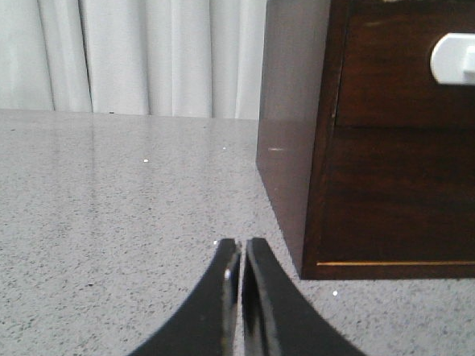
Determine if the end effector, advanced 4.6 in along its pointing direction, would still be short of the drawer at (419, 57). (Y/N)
Y

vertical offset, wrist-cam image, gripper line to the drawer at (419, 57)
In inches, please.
Target offset 1.6 in up.

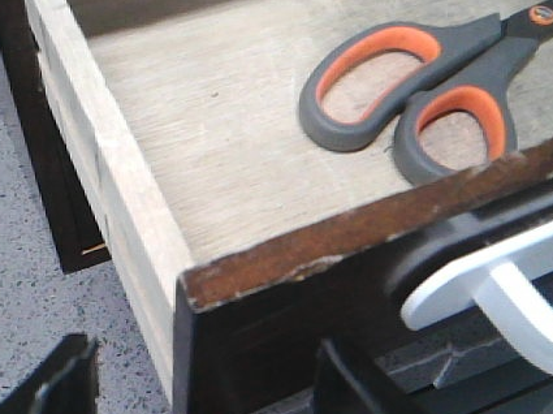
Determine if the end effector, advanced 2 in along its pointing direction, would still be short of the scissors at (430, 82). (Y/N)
Y

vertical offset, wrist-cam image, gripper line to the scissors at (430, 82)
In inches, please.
Target offset 1.0 in up.

